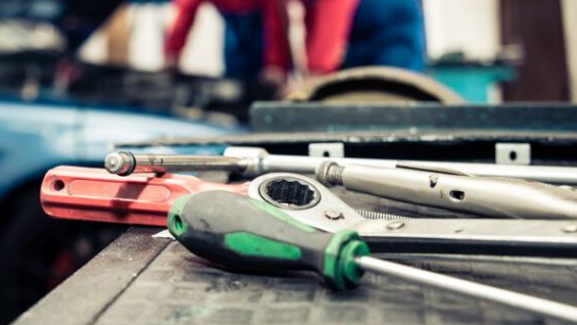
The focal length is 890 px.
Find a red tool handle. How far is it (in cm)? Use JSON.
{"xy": [118, 194], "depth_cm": 40.5}
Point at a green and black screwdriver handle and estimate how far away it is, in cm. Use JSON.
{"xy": [263, 237], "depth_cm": 34.6}
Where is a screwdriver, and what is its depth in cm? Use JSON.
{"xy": [350, 260], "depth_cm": 33.2}
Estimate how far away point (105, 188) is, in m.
0.41
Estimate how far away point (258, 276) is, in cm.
35.7
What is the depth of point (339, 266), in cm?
33.0
